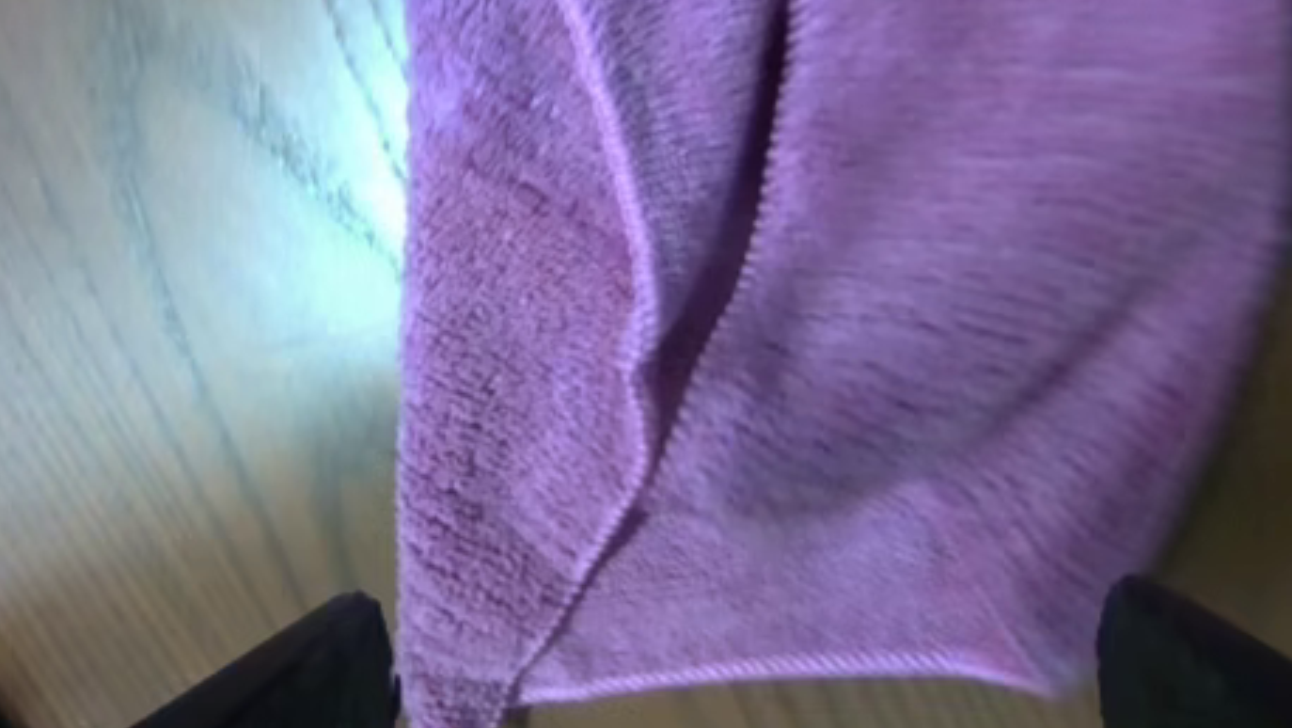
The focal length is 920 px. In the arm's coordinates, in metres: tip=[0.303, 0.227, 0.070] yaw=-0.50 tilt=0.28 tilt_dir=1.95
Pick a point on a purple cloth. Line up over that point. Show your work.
Purple cloth: at (811, 404)
Spot straight below the gripper: (816, 411)
Offset right in the image ≈ 0.000 m
Offset up in the image ≈ 0.001 m
Image right, in the arm's axes = (cos(yaw), sin(yaw)) = (cos(-0.50), sin(-0.50)) = (0.878, -0.479)
Image up, in the arm's axes = (-sin(yaw), cos(yaw)) = (0.479, 0.878)
Move = offset right × image right + offset up × image up = 0.000 × (0.878, -0.479) + 0.001 × (0.479, 0.878) = (0.000, 0.001) m
Target = tip + move = (0.303, 0.227) + (0.000, 0.001) = (0.303, 0.228) m
Length of the move = √(0.000² + 0.001²) = 0.001 m
Lined up before moving (within 0.02 m)? 0.001 < 0.02, so yes
